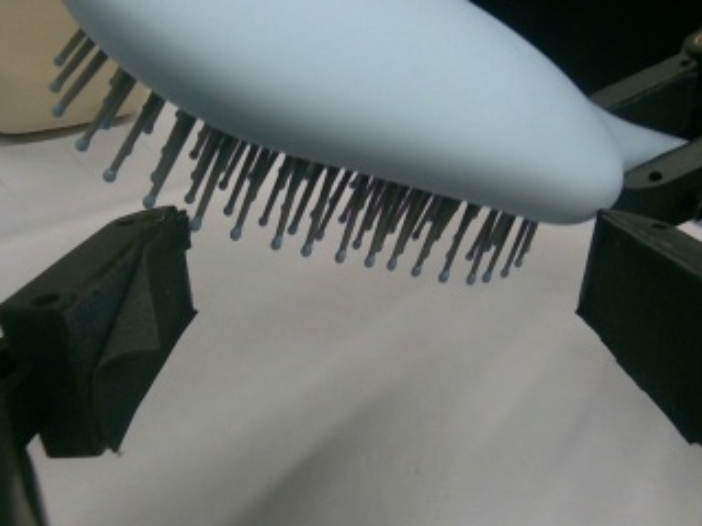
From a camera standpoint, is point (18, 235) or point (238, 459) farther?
point (18, 235)

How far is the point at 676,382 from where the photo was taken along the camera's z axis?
7.4cm

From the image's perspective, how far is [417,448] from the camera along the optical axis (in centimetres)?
16.8

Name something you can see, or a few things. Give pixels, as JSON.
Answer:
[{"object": "bristles", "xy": [336, 207]}]

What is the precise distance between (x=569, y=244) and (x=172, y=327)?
0.27m

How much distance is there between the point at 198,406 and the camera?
6.00 inches

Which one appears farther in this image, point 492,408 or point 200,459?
point 492,408

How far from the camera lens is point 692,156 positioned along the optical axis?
0.11m

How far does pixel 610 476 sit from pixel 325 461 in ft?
0.40

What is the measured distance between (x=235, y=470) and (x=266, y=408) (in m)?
0.02

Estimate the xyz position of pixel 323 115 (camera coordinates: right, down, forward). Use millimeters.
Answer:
(-4, -23, 75)

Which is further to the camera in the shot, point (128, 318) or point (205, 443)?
point (205, 443)

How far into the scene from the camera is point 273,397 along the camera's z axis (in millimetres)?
163

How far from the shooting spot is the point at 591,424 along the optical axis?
0.20 m

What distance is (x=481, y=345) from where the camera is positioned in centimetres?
21.3

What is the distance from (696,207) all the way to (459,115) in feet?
0.26

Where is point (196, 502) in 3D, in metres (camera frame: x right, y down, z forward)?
(-0.043, 0.068, 0.134)

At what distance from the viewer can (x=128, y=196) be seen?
201mm
